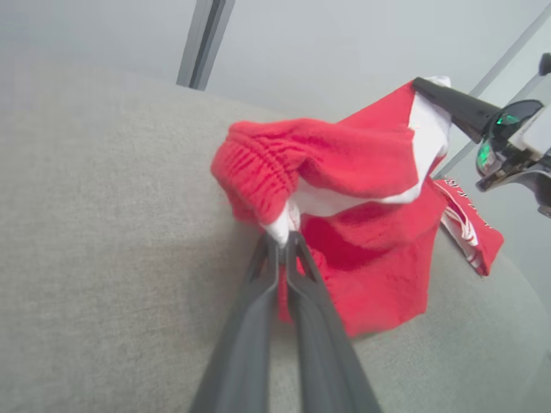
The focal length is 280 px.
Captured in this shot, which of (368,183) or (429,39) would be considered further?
(429,39)

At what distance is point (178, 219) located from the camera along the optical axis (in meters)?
0.190

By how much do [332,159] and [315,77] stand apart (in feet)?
2.463

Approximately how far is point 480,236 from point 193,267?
1.335ft

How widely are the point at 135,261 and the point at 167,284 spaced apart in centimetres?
2.2

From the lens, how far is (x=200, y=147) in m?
0.260

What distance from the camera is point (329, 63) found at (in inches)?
29.80

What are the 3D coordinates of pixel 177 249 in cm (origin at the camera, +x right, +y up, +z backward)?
(-6.0, -2.7, -17.4)

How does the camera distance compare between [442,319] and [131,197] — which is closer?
[131,197]

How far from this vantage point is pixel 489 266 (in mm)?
353

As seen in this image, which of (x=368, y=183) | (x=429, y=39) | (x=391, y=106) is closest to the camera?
(x=368, y=183)

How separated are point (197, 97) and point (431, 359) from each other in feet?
1.192

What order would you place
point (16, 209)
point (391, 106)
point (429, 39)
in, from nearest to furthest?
1. point (16, 209)
2. point (391, 106)
3. point (429, 39)

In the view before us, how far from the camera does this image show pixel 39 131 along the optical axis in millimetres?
191

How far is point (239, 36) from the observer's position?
62.6 centimetres

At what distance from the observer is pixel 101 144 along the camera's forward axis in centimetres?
20.8

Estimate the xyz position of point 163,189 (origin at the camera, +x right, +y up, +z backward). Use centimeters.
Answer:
(-7.9, 1.2, -20.4)

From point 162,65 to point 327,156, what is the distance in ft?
2.029

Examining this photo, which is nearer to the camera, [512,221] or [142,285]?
[142,285]

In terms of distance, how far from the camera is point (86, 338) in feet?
0.408

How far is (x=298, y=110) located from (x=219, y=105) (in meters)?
0.504

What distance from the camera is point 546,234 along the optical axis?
0.825 meters

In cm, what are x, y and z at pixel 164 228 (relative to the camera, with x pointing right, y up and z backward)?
(-7.0, -1.4, -18.0)
